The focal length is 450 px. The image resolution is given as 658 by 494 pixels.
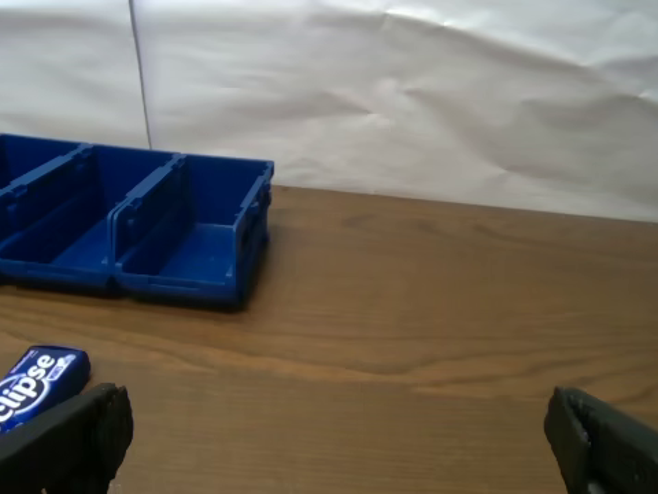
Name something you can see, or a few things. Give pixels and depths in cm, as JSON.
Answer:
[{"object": "white sheet", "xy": [457, 95], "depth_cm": 53.2}, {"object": "tray", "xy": [113, 225], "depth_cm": 34.8}]

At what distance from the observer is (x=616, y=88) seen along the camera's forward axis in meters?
0.512

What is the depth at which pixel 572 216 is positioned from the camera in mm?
596

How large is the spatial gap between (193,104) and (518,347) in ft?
1.519

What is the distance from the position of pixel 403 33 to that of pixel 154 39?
29.0 centimetres

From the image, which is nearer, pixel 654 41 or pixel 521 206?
pixel 654 41

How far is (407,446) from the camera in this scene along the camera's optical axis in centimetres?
27.7

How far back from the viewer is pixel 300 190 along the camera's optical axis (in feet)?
1.994

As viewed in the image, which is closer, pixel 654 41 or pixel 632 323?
pixel 632 323

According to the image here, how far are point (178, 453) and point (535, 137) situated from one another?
1.690ft

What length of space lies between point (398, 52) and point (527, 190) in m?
0.244

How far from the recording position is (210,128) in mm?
580

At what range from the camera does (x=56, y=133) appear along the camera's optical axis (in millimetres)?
603

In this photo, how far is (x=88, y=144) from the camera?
1.534ft

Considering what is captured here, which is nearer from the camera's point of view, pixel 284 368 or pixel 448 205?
pixel 284 368

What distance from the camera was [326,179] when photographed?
1.974ft

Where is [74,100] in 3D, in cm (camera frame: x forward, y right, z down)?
(57.8, -32.2, -18.5)

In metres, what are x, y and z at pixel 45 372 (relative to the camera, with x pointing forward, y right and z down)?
(0.280, -0.174, 0.077)
